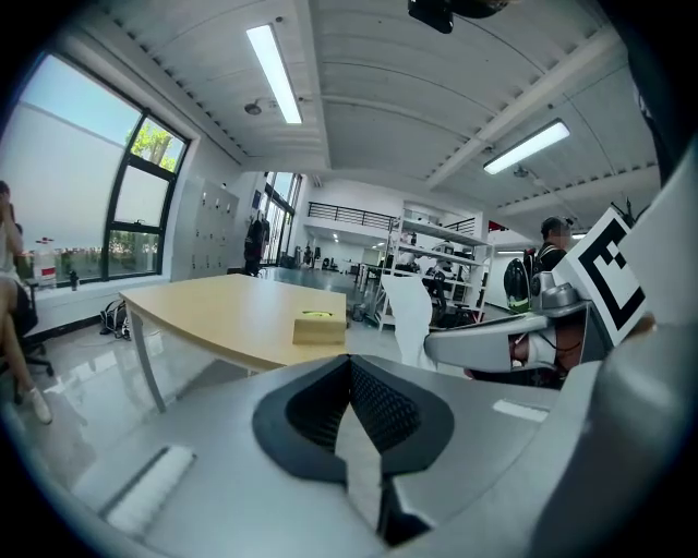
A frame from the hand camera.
What distance is the spot at (411,134) from the camera at? Use centimeters. Number only.
168
Give me the depth of the spot at (465,292). Use centimeters. Number only.
311
Tell me the distance from the viewpoint to the spot at (352,273). Use centimeters. Number only.
530
distance from camera to the spot at (346,250)? Use centimeters. Number only.
520
does the spot at (422,157) sit closer to the lens than the spot at (314,242) does
(Y/N)
Y
Give me the depth of the spot at (441,283). Use centimeters. Number only.
218
Straight-line distance, the spot at (441,283) to the spot at (411,134)? Use centimeters. Number only.
209
